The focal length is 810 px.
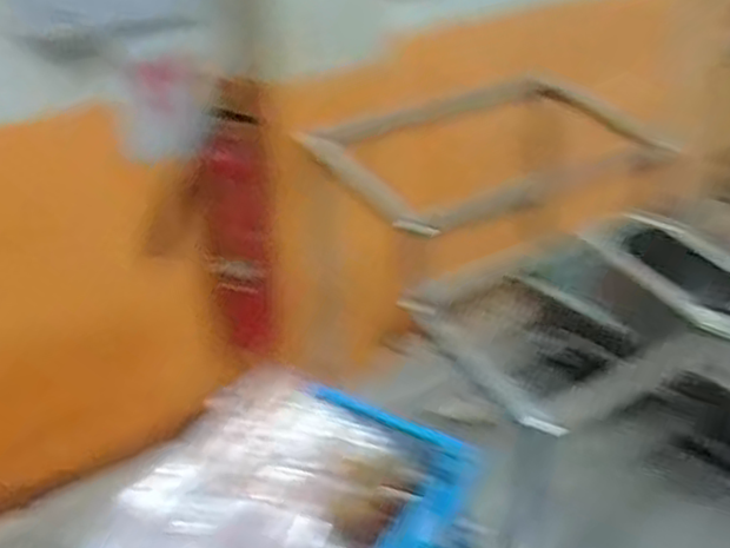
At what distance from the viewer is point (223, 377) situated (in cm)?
211.5

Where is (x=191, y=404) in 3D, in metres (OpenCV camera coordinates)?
(-0.462, 0.349, 2.133)

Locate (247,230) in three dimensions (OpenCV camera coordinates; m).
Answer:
(-0.285, -0.105, 1.947)

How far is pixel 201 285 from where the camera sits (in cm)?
202.7

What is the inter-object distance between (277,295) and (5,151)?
0.748 meters

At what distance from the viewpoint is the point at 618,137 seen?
54.03 inches

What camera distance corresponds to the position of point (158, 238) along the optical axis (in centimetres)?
196.3

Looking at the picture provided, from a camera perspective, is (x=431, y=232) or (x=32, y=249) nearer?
(x=431, y=232)

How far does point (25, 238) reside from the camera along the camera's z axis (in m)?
1.956

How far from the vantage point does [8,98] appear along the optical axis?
1.780 m

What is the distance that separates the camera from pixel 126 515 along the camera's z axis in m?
0.688

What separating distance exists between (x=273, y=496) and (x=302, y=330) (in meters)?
1.364

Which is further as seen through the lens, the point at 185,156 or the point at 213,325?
the point at 213,325

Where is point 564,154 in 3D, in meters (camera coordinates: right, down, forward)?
(0.325, -0.199, 1.407)

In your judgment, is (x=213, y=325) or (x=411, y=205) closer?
(x=411, y=205)

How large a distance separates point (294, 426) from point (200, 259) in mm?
1273

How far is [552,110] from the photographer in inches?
51.16

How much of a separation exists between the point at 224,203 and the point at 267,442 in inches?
48.17

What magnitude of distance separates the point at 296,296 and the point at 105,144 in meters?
0.588

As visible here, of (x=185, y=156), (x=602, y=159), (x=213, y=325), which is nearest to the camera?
(x=602, y=159)

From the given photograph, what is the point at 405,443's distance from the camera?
0.783 metres

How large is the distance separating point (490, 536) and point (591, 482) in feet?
0.676

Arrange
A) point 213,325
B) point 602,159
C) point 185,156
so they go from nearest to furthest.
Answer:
point 602,159 < point 185,156 < point 213,325
